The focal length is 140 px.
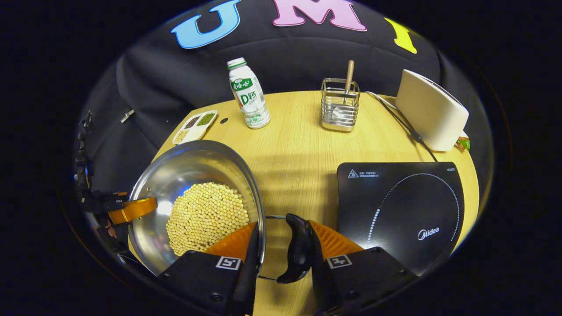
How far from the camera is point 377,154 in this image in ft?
0.760

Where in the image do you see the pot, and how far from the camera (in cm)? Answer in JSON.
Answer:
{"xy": [189, 166], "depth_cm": 20.6}

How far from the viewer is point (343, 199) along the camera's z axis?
0.150 m

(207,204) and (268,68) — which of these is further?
(268,68)

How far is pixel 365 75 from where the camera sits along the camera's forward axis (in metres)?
0.410

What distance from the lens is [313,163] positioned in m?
0.250

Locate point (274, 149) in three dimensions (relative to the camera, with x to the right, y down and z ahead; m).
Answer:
(-0.017, -0.027, 0.290)

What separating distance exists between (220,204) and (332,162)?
205 mm

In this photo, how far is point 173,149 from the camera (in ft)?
0.609

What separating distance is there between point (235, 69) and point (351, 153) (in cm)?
29.9

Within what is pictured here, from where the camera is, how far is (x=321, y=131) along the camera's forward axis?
0.300m

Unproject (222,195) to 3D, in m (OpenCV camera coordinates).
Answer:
(-0.094, 0.062, 0.202)

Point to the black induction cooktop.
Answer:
[399, 215]

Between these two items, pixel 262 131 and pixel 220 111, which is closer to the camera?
pixel 262 131

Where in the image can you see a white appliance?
(432, 112)

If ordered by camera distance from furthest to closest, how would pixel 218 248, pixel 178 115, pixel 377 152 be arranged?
pixel 178 115
pixel 377 152
pixel 218 248

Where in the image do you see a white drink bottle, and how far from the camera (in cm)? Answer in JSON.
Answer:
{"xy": [248, 94], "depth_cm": 25.9}

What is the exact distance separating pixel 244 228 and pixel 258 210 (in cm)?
2.7

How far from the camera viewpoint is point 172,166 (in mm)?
196

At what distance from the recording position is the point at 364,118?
0.306 m

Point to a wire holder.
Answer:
(339, 107)

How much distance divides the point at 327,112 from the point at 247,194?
9.29 inches
